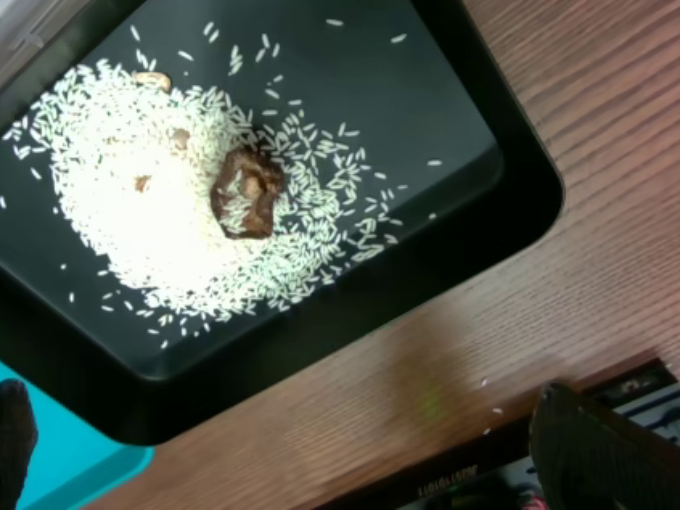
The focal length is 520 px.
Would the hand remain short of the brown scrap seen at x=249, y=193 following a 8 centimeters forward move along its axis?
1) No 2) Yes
2
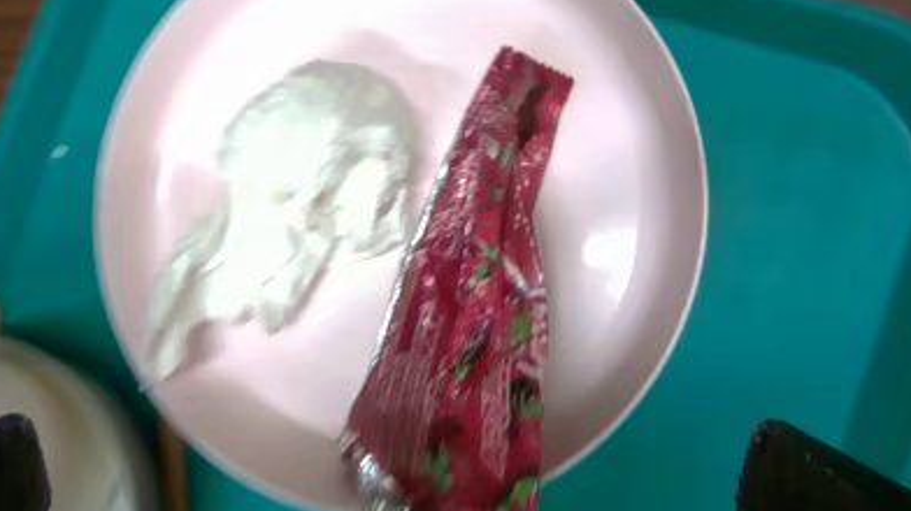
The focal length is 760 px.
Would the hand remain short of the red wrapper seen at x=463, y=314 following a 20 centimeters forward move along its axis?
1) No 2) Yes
1
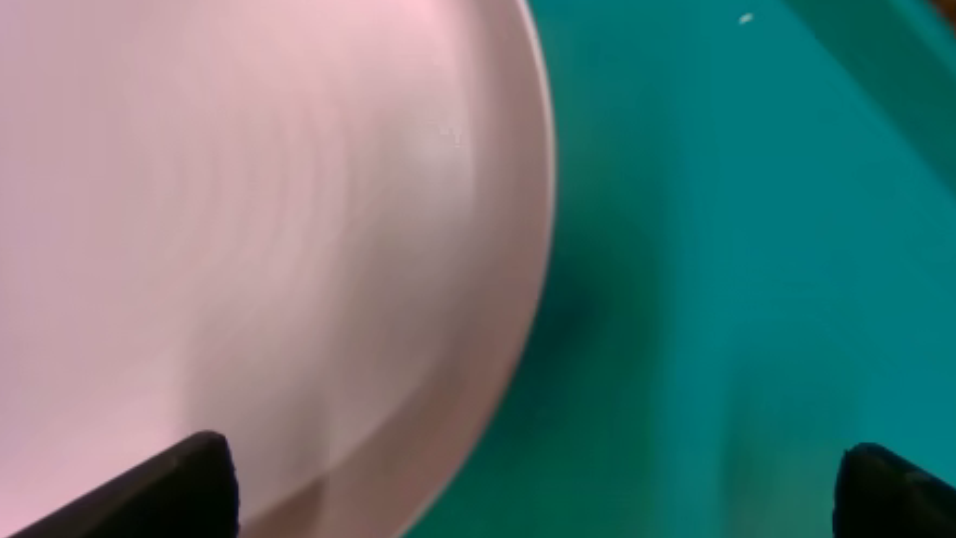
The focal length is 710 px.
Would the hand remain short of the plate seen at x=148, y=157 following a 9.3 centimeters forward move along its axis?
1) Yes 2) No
2
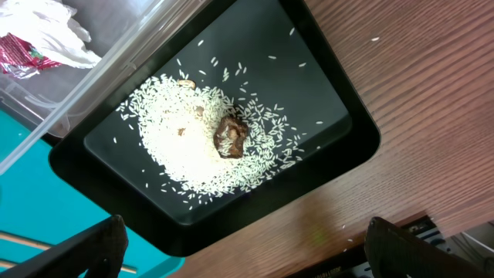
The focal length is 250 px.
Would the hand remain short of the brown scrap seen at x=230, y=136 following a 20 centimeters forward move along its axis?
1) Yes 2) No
2
